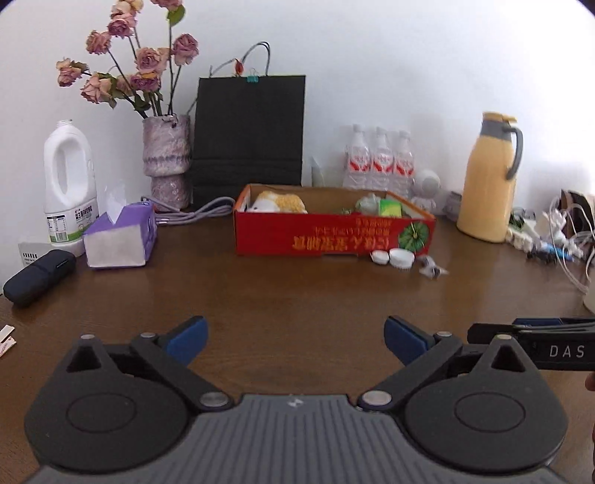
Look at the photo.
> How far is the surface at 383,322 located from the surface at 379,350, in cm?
Around 4.6 centimetres
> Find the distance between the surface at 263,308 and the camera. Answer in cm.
Around 30.1 centimetres
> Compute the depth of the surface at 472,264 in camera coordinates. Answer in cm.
Around 43.2 centimetres
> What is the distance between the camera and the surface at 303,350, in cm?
Around 24.2 centimetres
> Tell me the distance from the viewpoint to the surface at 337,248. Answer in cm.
Around 42.6 centimetres
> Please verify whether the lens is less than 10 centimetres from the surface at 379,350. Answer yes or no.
No
